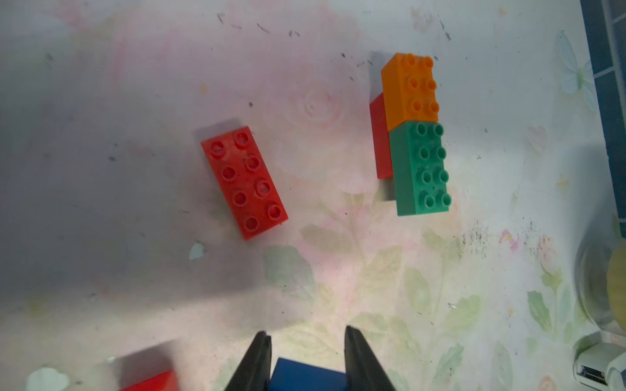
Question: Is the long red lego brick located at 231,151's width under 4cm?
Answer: yep

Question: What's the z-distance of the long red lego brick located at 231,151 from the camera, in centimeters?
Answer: 13.4

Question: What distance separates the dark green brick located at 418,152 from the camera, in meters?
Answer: 0.148

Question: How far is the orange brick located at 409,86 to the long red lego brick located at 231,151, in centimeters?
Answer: 12.6

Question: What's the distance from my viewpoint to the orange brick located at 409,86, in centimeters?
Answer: 14.9

